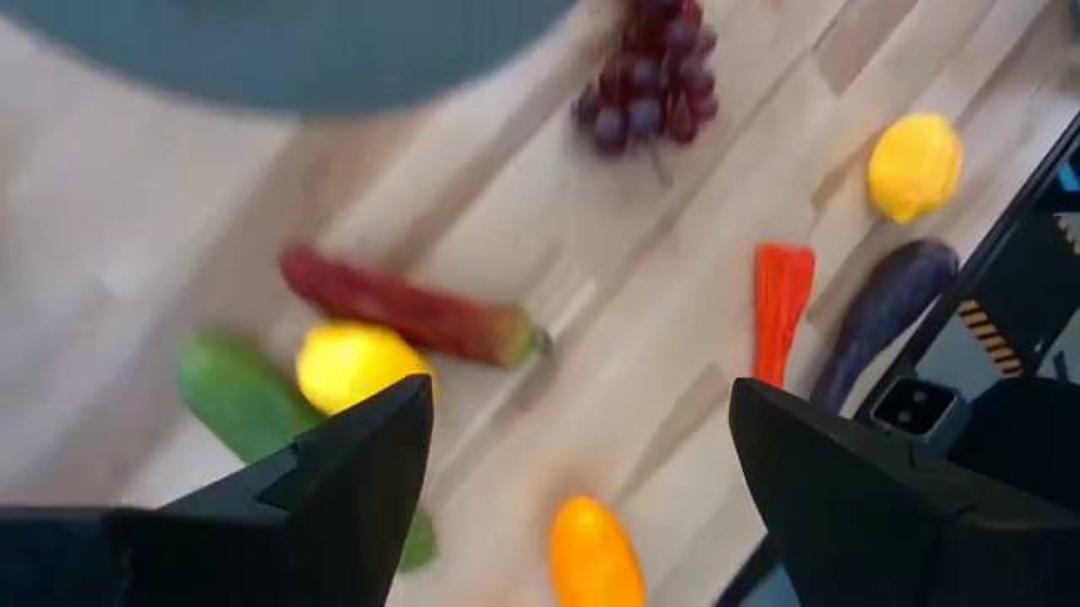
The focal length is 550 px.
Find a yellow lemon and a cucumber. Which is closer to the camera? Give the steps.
Yellow lemon: pixel (917, 159), depth ≈ 35.5 cm
Cucumber: pixel (242, 397), depth ≈ 24.1 cm
Compare the depths: 24.1 < 35.5
Answer: cucumber
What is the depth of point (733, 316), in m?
0.364
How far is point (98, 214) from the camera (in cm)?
24.0
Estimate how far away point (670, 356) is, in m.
0.353
